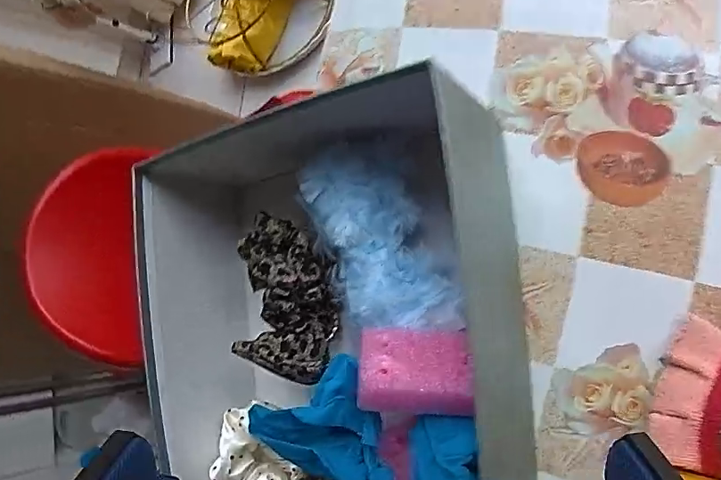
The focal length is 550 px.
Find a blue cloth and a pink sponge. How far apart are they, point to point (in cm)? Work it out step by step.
Blue cloth: pixel (445, 443), depth ≈ 25.3 cm
Pink sponge: pixel (410, 370), depth ≈ 26.6 cm
Difference across the image ≈ 3.7 cm
Depth difference = 26.6 - 25.3 = 1.3 cm
Straight-line distance = √(difference across the image² + depth difference²) = √(3.7² + 1.3²) = 3.9 cm
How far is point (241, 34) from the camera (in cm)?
100.5
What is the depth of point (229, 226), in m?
0.389
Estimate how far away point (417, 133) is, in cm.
31.4
